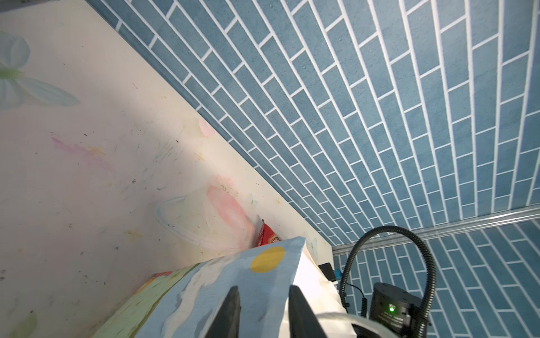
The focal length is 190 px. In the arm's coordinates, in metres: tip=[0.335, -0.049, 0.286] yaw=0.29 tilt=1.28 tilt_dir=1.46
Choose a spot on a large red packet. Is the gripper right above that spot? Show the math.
Large red packet: pixel (267, 234)
Where the gripper would land: (88, 309)
Offset right in the image ≈ 0.300 m
Offset up in the image ≈ 0.166 m
Image right, in the arm's axes = (cos(yaw), sin(yaw)) = (cos(0.29), sin(0.29)) = (0.958, 0.286)
Image up, in the arm's axes = (-sin(yaw), cos(yaw)) = (-0.286, 0.958)
Move = offset right × image right + offset up × image up = 0.300 × (0.958, 0.286) + 0.166 × (-0.286, 0.958) = (0.240, 0.245) m
Goal = tip + move = (0.335, -0.049) + (0.240, 0.245) = (0.575, 0.196) m
Distance to move = √(0.240² + 0.245²) = 0.343 m
Lined up (within 0.02 m)? 0.343 ≥ 0.02, so no
